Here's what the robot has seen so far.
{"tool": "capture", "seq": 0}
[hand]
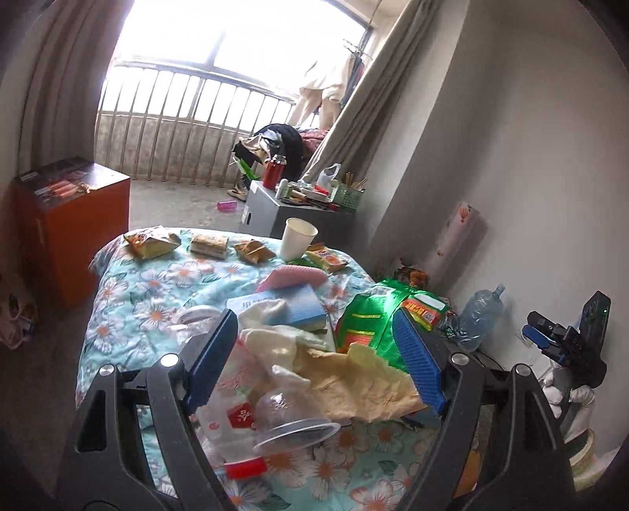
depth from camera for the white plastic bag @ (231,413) Looks like 17.6 cm.
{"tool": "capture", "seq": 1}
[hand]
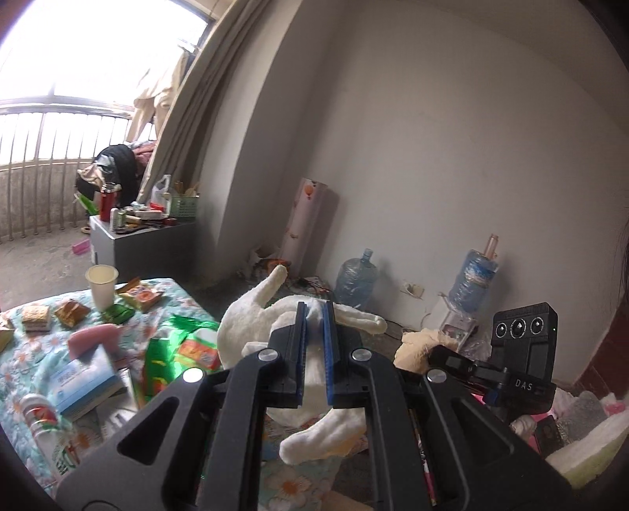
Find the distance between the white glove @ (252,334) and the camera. It's roughly 13.5 cm from the lens.
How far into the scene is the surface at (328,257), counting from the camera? 183.9 cm, roughly.
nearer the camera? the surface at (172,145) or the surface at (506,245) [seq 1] Should be the surface at (172,145).
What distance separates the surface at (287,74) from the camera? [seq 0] Around 203.3 cm.
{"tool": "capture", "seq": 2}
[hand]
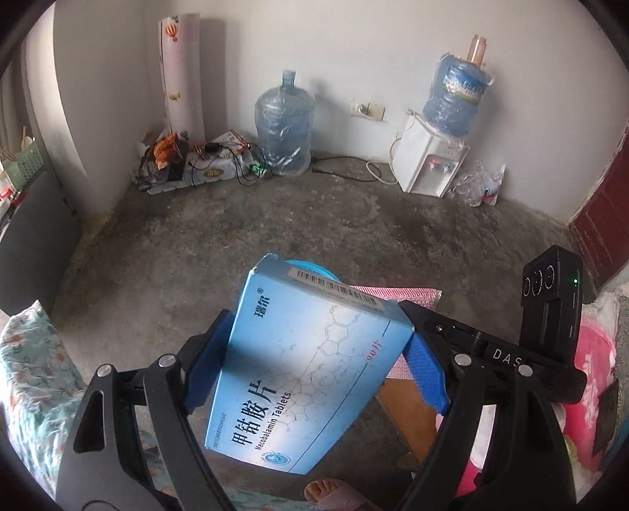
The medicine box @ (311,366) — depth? It's roughly 9.5 cm from the lens.
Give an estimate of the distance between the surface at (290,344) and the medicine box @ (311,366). roughly 1.4 cm
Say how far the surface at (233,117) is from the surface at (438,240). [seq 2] I'd say 120.3 cm.
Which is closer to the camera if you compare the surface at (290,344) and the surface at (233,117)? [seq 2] It looks like the surface at (290,344) is nearer.
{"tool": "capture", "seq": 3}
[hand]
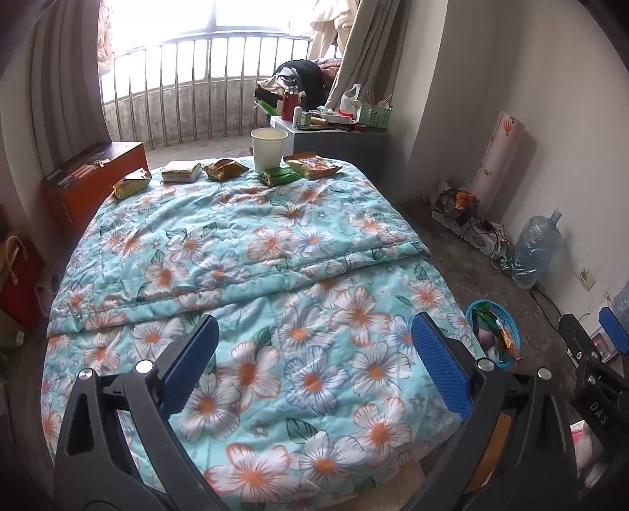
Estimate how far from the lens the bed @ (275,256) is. It's roughly 31.1 cm from the lens.
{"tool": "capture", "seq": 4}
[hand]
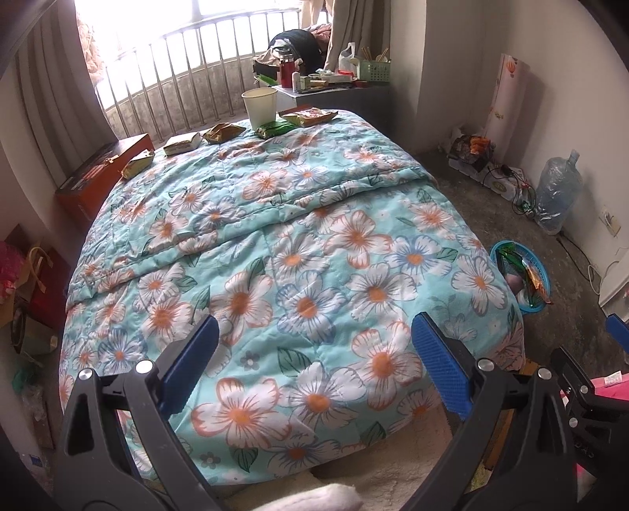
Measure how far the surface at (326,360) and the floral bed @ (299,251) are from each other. 11.7 cm or so.
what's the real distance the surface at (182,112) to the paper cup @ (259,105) Just about 202.0 cm.
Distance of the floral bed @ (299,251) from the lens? About 25.4 cm.
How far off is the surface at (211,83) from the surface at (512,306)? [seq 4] 245.4 cm
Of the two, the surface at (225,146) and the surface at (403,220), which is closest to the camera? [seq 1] The surface at (225,146) is nearer.
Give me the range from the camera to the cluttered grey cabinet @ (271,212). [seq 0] 116.5 cm or so.
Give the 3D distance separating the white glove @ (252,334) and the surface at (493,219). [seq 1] That's roughly 181.9 cm.
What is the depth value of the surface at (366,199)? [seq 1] It's about 166.7 cm away.
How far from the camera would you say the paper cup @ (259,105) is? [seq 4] 40.1 cm, roughly.
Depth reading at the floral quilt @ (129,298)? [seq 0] Depth: 26.8 cm.
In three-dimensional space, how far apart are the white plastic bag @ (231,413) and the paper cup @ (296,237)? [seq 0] Estimated: 37.5 cm.
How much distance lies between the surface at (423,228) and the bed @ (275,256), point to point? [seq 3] The distance is about 117.9 cm.
